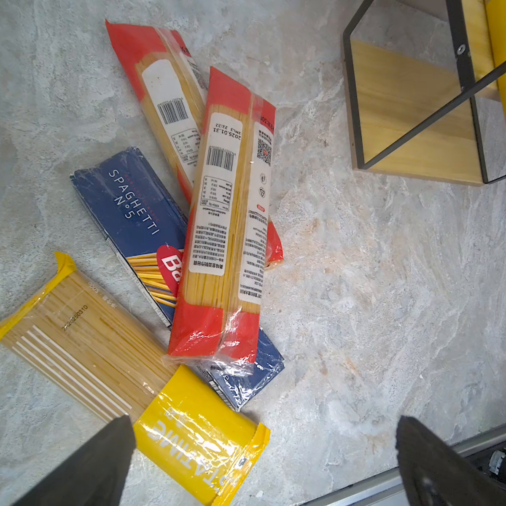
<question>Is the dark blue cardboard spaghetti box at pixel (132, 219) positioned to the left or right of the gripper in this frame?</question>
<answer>left</answer>
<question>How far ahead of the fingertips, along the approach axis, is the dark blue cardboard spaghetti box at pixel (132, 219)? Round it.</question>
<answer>about 20 cm</answer>
